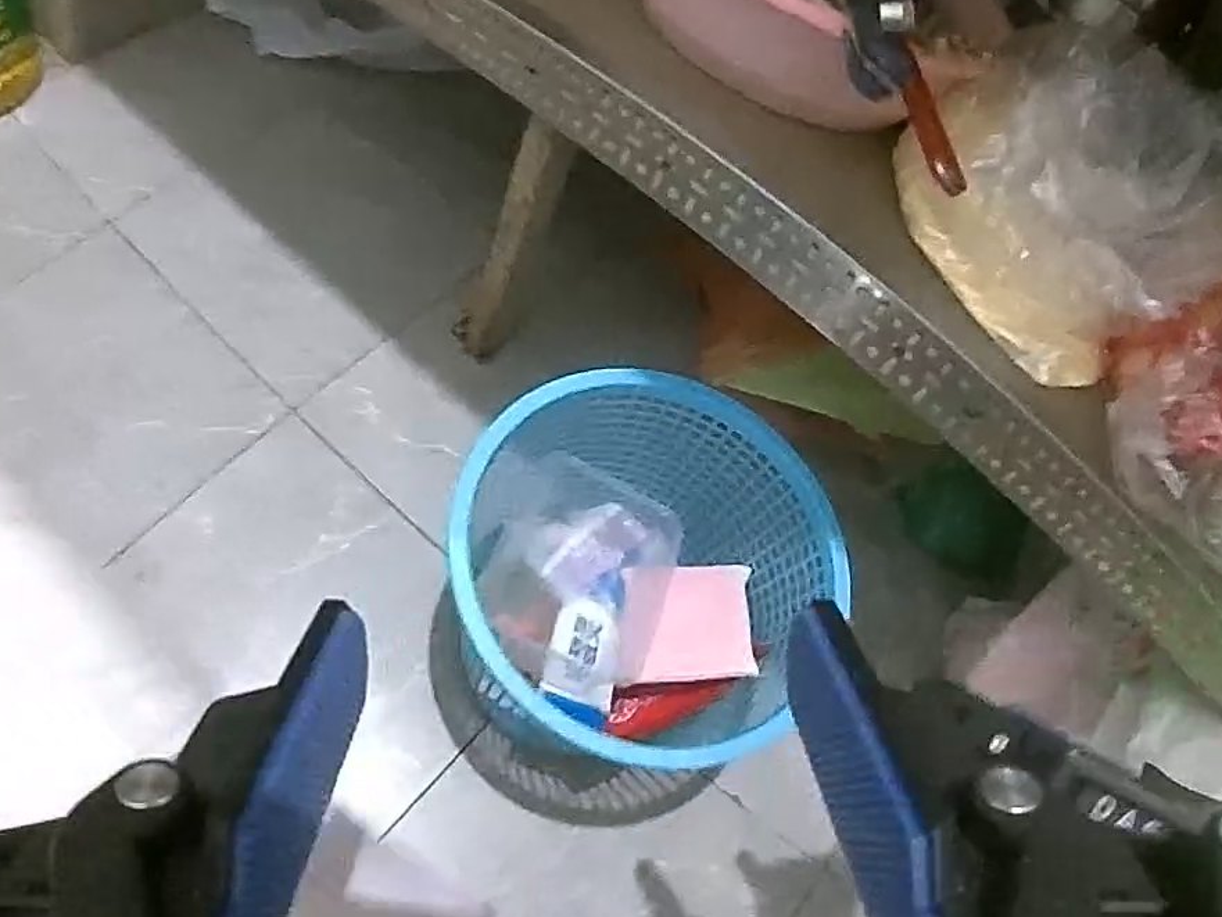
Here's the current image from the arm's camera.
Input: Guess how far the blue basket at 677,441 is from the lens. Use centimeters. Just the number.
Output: 59.0
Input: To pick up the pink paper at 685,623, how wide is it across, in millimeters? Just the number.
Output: 84
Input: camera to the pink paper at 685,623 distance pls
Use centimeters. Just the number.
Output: 53.7
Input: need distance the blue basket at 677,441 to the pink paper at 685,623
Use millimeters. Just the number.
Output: 128
